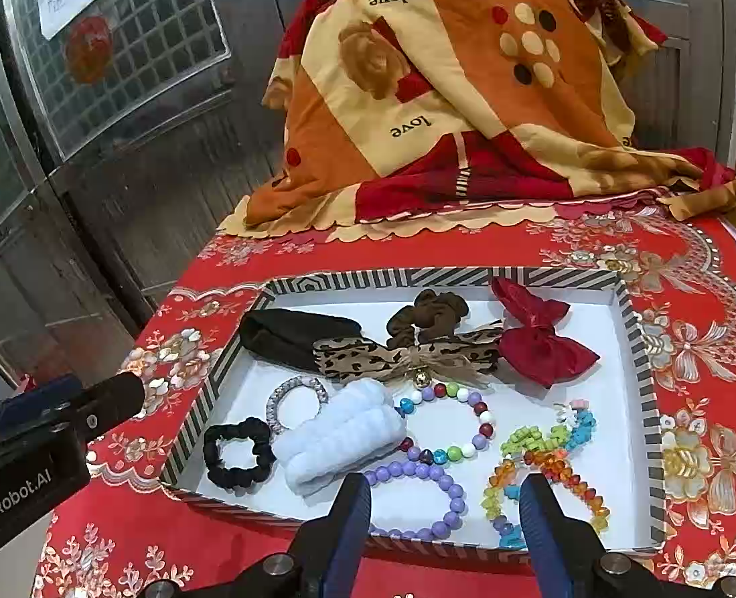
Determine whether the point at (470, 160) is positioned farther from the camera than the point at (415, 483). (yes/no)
Yes.
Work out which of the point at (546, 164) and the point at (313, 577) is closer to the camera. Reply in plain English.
Out of the point at (546, 164) and the point at (313, 577), closest to the camera is the point at (313, 577).
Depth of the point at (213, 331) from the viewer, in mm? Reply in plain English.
Seen from the camera, the point at (213, 331) lies at a depth of 453 mm.
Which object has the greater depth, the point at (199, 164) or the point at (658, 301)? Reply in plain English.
Depth comparison of the point at (199, 164) and the point at (658, 301): the farther is the point at (199, 164).
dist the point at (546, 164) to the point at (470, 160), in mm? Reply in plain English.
The vector from the point at (546, 164) to the point at (470, 160) has a length of 108 mm.
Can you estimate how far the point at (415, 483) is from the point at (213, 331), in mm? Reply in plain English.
The distance of the point at (213, 331) from the point at (415, 483) is about 307 mm.
